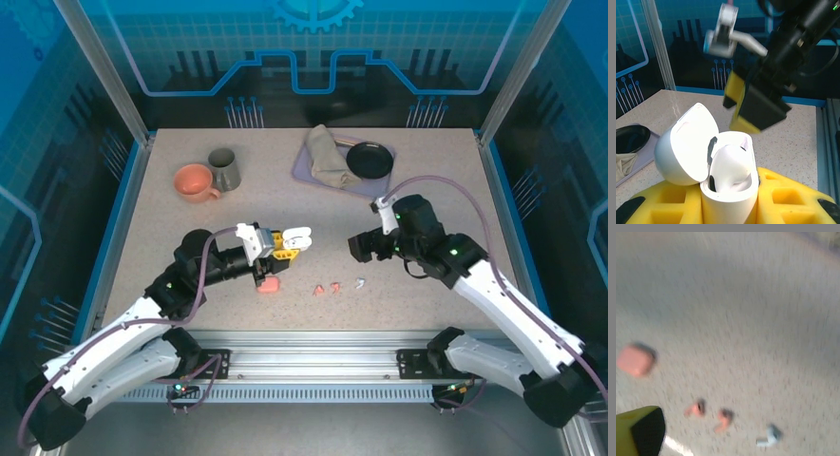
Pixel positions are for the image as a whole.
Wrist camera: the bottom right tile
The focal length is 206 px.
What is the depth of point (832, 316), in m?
0.311
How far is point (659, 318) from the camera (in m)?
0.367
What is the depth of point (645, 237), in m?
0.443
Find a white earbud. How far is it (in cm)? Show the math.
Position in the image: (769, 435)
Endpoints: (762, 446), (777, 428)
Size in the image = sqrt((777 - 762)^2 + (446 - 428)^2) = 23 px
Actual size: about 3.1 cm
Depth = focal length * actual size / size in the image = 206 * 3.1 / 23 = 27.8 cm
